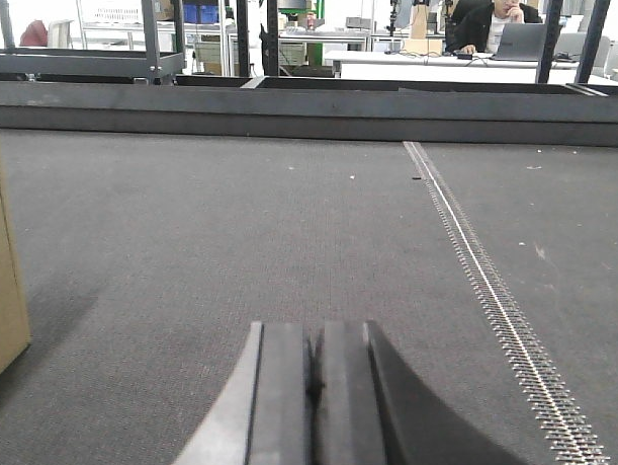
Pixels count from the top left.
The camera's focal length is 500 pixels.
Where in the image do you see the plain tan slab-shaped cardboard box, and how far from the camera (in millimetres)?
(3, 256), 323 mm
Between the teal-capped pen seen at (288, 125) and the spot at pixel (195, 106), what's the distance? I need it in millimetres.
Can't see any teal-capped pen.
